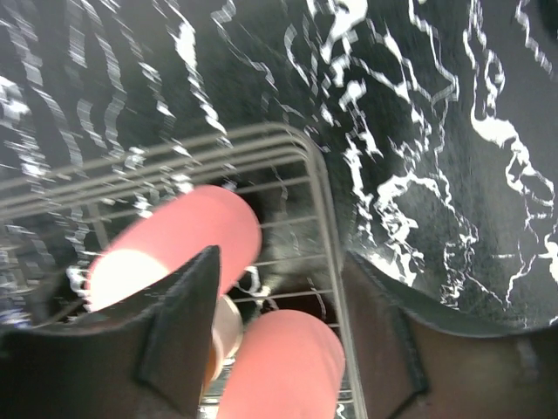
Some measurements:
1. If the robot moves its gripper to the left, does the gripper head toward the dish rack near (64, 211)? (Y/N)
Y.
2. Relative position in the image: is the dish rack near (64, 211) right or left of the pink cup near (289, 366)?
left
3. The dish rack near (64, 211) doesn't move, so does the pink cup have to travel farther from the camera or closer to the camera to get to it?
farther
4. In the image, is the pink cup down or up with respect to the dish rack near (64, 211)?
down
